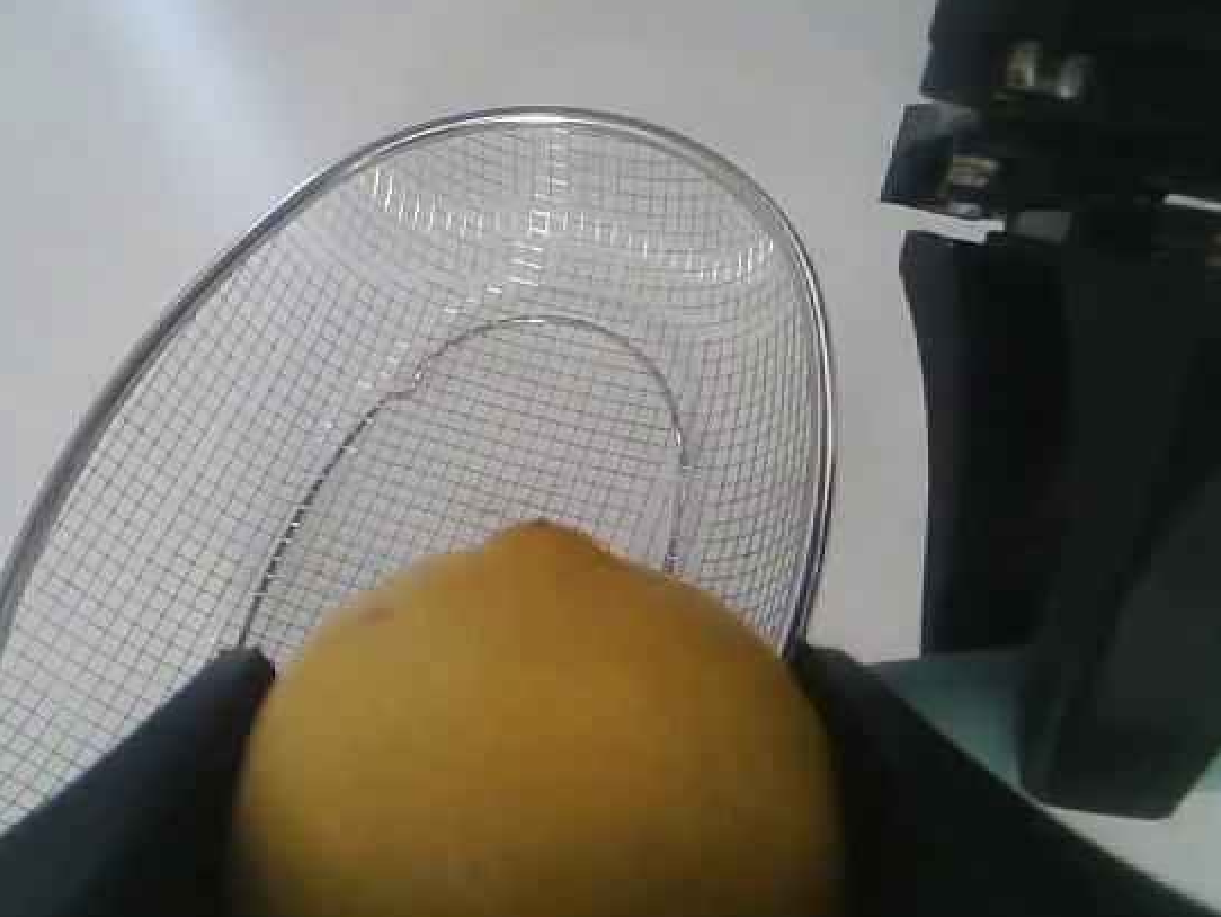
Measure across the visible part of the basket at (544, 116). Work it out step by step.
Actual span ≈ 23.3 cm
Edges: (16, 537), (828, 330)
Span in pixels = √((828 − 16)² + (537 − 330)²) = 838 px
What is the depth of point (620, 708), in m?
0.08
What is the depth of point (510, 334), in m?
0.40
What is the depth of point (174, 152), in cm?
48.4
